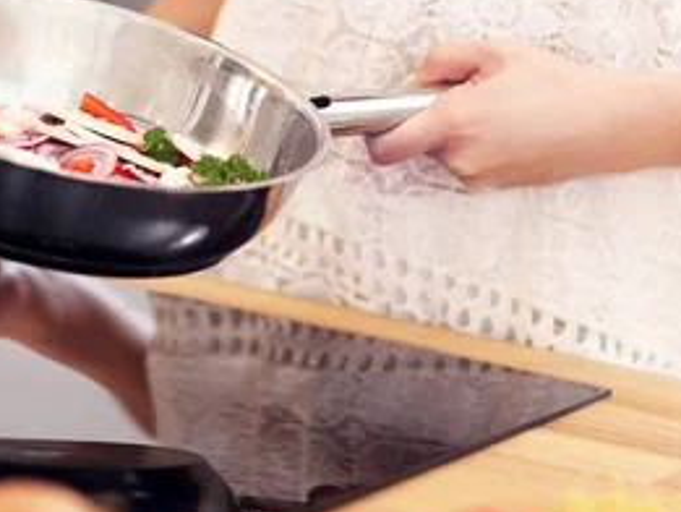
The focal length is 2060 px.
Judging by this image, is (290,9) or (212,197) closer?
(212,197)

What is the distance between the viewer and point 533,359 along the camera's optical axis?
1225 mm

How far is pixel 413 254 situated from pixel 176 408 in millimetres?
369

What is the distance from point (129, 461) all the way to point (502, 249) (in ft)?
1.61

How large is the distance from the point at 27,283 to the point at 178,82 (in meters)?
0.16

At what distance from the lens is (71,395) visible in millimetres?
1017

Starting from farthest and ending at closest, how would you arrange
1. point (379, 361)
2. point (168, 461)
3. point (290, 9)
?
point (290, 9) → point (379, 361) → point (168, 461)

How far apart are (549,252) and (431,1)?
7.1 inches

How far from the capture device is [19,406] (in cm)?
99

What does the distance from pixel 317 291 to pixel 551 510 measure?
0.51 m

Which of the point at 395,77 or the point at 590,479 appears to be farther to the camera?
the point at 395,77

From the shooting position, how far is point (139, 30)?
120 cm

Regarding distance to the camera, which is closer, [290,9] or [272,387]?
[272,387]

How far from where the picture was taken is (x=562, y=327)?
1.35 meters

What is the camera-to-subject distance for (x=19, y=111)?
1082mm

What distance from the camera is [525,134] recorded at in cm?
123

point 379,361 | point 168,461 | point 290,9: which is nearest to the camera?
point 168,461

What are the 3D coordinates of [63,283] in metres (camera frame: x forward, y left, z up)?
(1.25, 0.17, -0.02)

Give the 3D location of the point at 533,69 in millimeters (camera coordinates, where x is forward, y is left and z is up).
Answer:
(1235, -114, 111)

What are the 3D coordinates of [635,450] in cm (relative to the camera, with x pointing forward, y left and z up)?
(102, -14, -9)

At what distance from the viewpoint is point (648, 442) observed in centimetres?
104

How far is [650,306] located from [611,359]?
0.04m

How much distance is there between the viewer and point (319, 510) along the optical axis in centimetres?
86
